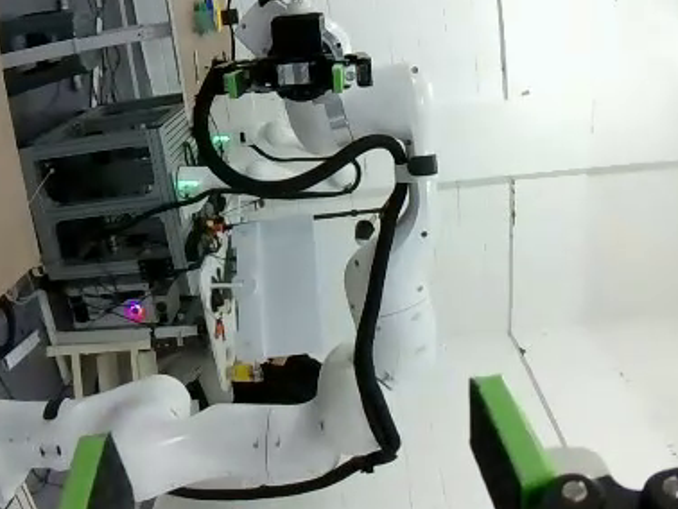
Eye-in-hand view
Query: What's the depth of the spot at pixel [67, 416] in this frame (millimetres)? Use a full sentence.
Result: The spot at pixel [67, 416] lies at roughly 907 mm from the camera.
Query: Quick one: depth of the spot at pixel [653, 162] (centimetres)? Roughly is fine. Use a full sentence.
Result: The spot at pixel [653, 162] sits 369 cm from the camera.
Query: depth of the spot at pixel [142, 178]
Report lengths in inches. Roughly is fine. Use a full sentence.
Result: The camera sees the spot at pixel [142, 178] at a depth of 99 in.
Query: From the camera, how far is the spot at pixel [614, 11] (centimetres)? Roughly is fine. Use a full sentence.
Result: From the viewpoint of this photo, the spot at pixel [614, 11] is 338 cm away.
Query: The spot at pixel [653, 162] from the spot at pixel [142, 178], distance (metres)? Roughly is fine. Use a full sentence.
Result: distance from the spot at pixel [653, 162] to the spot at pixel [142, 178] is roughly 2.99 m
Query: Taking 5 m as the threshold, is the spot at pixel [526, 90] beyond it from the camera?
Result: no
